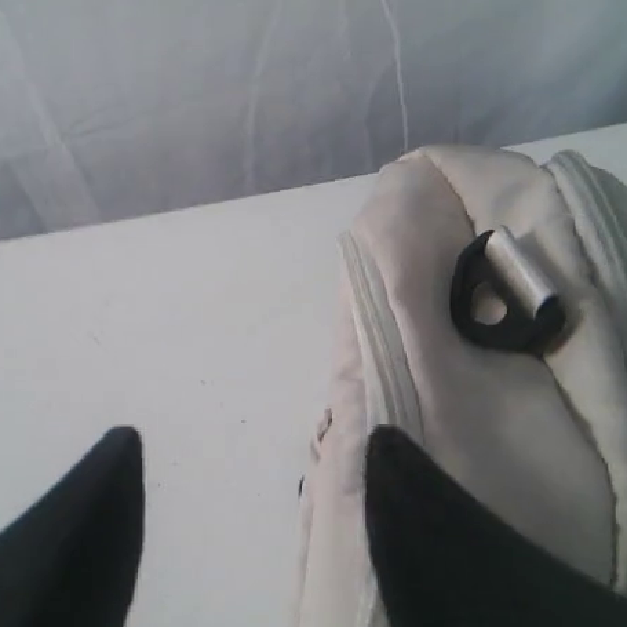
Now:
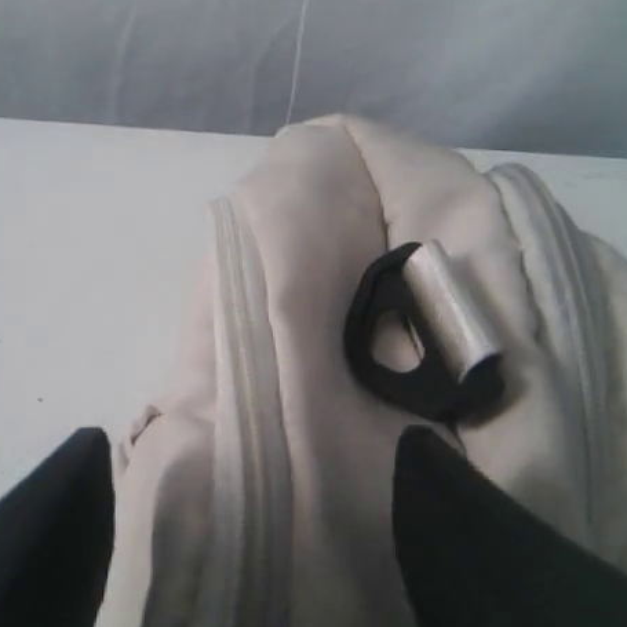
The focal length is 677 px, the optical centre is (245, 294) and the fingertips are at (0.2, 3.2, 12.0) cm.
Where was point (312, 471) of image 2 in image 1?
[432, 395]
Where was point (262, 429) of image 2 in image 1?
[395, 375]
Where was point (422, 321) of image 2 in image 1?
[502, 285]
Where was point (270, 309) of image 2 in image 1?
[390, 300]
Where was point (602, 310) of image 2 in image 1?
out of view
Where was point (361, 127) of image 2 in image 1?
[439, 153]
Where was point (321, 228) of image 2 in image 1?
[419, 235]
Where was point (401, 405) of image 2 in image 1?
[496, 348]
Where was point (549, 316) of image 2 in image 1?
[597, 261]
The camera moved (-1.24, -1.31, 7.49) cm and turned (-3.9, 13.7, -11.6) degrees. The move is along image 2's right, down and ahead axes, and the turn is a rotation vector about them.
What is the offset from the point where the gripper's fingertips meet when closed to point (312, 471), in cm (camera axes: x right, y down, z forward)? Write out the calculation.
Same point in image 1: (432, 395)
Lens distortion: small
With the camera's turn undone = (432, 395) rotated by (3.9, -13.7, 11.6) degrees = (247, 364)
Disparity in y = 364 - 471 = -107 px
Pixels from centre = 364 - 294 = 70 px
Depth = (focal length · move down - pixels from centre · move ahead) / disparity = (677 · (-1.31) - 70 · 7.49) / (-107) = (-886.87 - 524.3) / (-107) = -1411.17 / (-107) = 13.2 cm
Right of the camera = (x - centre x) · depth / focal length = (312 - 245) · 13.2 / 677 = 1.3 cm
Down from the camera = (y - centre y) · depth / focal length = (471 - 294) · 13.2 / 677 = 3.5 cm
From the fingertips = (right, down, depth) - fingertips = (1.3, 3.5, 13.2) - (0.2, 3.2, 12.0) = (1.1, 0.3, 1.2) cm
Between the fingers? maybe
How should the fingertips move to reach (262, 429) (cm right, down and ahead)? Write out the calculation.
Same point in image 1: (395, 375)
Lens distortion: small
With the camera's turn undone = (395, 375) rotated by (3.9, -13.7, 11.6) degrees = (217, 339)
Disparity in y = 339 - 429 = -90 px
Pixels from centre = 339 - 294 = 45 px
Depth = (focal length · move down - pixels from centre · move ahead) / disparity = (677 · (-1.31) - 45 · 7.49) / (-90) = (-886.87 - 337.05) / (-90) = -1223.92 / (-90) = 13.6 cm
Right of the camera = (x - centre x) · depth / focal length = (262 - 245) · 13.6 / 677 = 0.3 cm
Down from the camera = (y - centre y) · depth / focal length = (429 - 294) · 13.6 / 677 = 2.7 cm
From the fingertips = (right, down, depth) - fingertips = (0.3, 2.7, 13.6) - (0.2, 3.2, 12.0) = (0.1, -0.5, 1.6) cm
Between the fingers? no
